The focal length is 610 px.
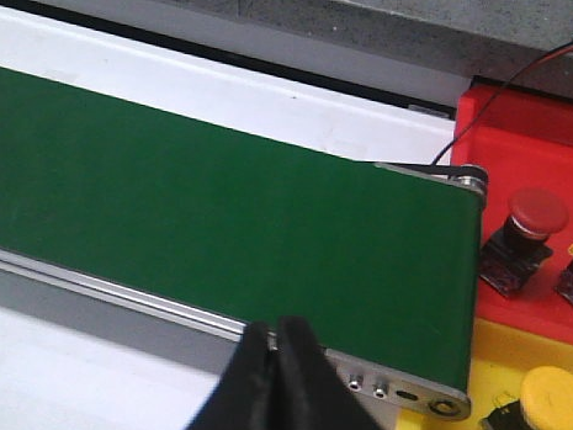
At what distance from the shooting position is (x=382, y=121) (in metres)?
0.56

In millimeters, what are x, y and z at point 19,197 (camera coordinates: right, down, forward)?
(-165, -11, 371)

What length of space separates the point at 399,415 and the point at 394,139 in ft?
0.89

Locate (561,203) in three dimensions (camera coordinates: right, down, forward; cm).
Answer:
(17.8, -0.7, 40.1)

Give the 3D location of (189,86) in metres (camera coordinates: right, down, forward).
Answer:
(-0.092, -0.121, 0.569)

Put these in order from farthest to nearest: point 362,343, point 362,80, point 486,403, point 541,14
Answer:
point 362,80 → point 541,14 → point 486,403 → point 362,343

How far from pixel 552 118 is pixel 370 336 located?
31.7 centimetres

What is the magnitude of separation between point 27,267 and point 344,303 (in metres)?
0.18

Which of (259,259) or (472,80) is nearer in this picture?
(259,259)

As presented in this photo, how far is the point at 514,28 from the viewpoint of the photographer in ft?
1.67

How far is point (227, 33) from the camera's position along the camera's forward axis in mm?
581

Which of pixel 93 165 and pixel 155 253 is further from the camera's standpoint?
pixel 93 165

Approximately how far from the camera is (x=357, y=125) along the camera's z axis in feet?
1.82

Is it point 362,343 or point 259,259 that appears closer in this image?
point 362,343

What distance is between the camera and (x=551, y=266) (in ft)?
1.52

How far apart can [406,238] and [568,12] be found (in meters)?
0.30

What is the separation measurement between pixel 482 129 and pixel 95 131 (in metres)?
0.34

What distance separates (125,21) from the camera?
0.60 meters

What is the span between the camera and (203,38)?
0.59 meters

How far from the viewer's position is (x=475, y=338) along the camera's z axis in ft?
1.31

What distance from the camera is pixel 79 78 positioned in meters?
0.56

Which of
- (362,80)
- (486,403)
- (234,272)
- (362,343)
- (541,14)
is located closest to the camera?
(362,343)

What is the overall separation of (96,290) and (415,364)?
0.595ft
